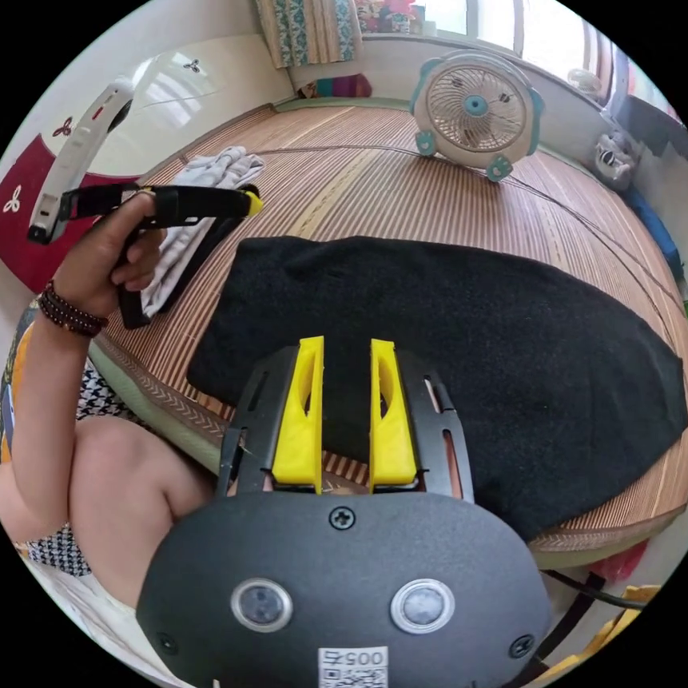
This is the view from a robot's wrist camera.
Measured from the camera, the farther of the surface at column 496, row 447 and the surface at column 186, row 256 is the surface at column 186, row 256.
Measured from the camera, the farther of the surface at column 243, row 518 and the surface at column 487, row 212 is the surface at column 487, row 212.
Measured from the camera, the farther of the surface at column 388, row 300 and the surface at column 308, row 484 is the surface at column 388, row 300.
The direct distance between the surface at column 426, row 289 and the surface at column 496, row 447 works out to 7.5 inches.
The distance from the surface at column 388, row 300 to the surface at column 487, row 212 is 11.9 inches.
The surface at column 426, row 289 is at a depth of 9.8 inches.
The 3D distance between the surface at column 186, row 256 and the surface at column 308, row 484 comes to 14.0 inches.
